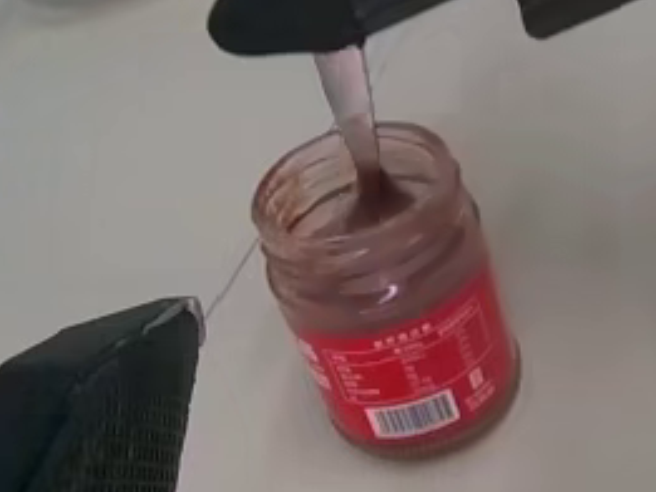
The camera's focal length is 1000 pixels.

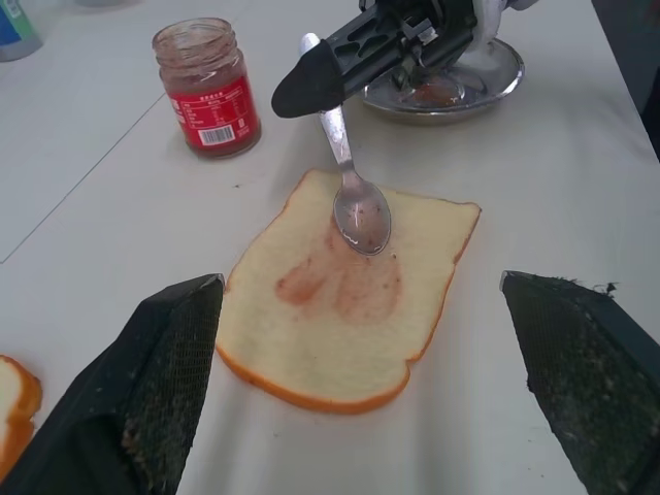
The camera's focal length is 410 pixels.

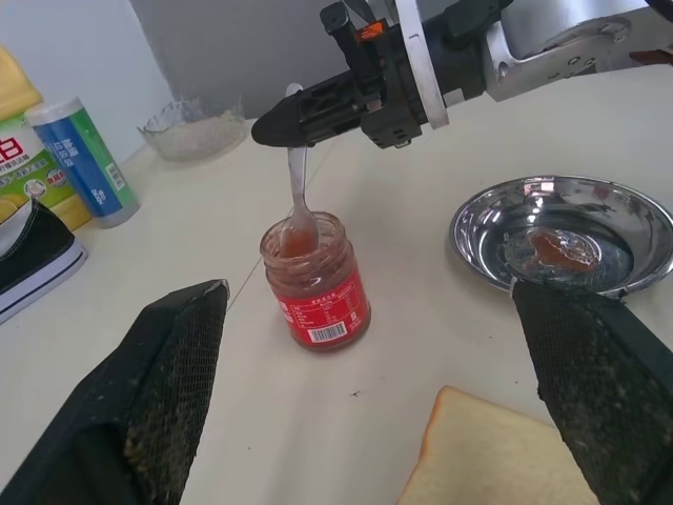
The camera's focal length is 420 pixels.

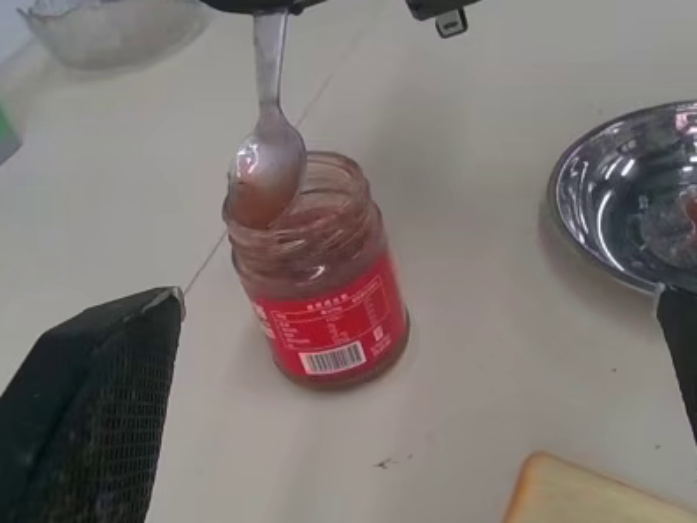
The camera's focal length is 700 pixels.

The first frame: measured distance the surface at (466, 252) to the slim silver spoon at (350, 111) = 44 mm.
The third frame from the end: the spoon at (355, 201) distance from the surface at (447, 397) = 115 mm.
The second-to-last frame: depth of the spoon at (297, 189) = 267 mm.
